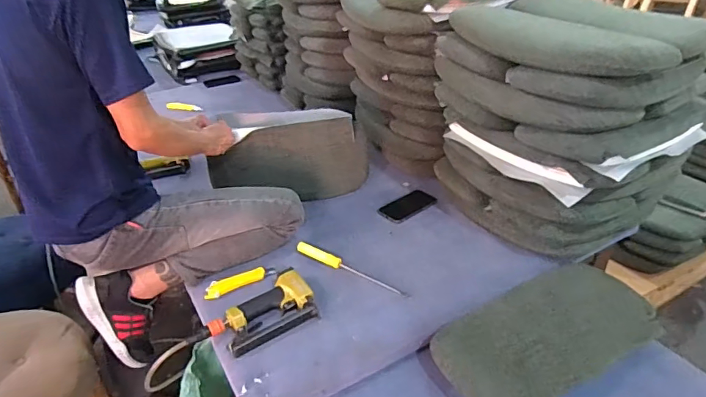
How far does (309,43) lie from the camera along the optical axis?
1.65 m

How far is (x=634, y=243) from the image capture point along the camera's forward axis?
6.442ft

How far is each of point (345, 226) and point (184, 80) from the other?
1529 mm

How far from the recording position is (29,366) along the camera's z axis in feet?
3.40

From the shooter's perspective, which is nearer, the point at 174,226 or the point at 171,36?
the point at 174,226

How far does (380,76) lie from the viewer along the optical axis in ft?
4.62

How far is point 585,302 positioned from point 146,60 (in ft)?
8.16

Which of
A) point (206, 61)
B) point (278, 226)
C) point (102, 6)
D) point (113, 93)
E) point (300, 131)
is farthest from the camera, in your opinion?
point (206, 61)

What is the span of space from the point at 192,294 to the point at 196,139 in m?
0.36

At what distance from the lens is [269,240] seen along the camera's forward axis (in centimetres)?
110.5

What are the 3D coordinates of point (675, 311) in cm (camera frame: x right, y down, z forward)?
(141.4, 49.7, 204.7)

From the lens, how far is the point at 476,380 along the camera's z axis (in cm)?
79.2

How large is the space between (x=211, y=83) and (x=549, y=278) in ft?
6.21

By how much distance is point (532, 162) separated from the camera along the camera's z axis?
978 mm

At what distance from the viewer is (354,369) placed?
0.87 metres

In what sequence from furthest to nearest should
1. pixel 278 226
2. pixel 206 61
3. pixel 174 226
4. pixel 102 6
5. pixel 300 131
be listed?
pixel 206 61 > pixel 300 131 > pixel 278 226 > pixel 174 226 > pixel 102 6

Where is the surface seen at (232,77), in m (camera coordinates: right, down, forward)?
(-0.598, -0.601, 2.315)

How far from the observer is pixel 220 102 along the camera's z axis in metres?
2.15

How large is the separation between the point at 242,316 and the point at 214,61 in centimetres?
170.7

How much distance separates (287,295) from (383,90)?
737mm

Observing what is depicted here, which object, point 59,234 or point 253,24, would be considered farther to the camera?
point 253,24

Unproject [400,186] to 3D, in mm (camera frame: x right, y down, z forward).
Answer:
(142, -35, 1383)
